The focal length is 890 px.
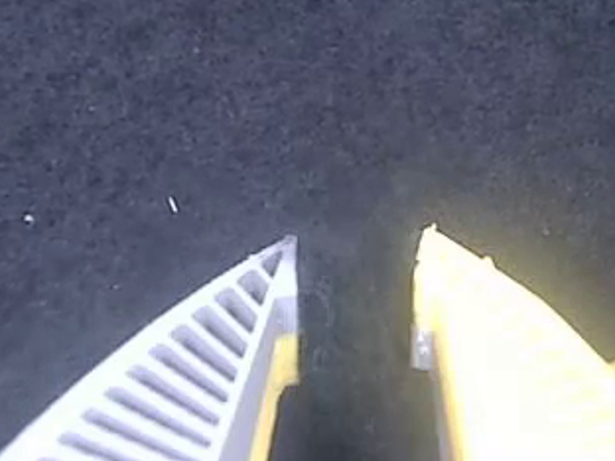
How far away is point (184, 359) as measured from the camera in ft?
0.349

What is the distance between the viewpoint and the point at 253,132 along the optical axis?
0.500 ft

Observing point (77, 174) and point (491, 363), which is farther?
point (77, 174)

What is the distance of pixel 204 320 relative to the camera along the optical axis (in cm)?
11.6

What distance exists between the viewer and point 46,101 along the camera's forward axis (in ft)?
0.487

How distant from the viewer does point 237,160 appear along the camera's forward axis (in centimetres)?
15.2

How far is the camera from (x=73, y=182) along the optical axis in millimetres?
149

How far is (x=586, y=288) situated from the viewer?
160 millimetres

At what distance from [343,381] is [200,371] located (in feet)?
0.172

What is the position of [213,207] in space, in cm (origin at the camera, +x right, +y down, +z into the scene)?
(-1.5, -0.4, 15.1)

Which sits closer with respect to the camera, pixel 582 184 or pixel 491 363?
pixel 491 363

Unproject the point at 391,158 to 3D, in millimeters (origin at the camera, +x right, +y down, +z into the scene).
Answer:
(15, -12, 156)

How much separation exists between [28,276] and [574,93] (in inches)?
3.89

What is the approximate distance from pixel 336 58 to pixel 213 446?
8.0cm

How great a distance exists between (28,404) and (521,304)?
0.078m

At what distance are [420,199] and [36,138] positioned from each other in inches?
2.52

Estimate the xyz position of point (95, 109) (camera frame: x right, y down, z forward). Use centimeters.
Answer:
(-3.4, -2.0, 14.9)

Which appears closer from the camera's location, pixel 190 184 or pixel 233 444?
pixel 233 444

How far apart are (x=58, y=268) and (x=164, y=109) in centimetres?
3.0

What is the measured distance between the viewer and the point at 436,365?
4.59 inches

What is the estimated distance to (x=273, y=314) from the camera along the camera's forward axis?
118 millimetres
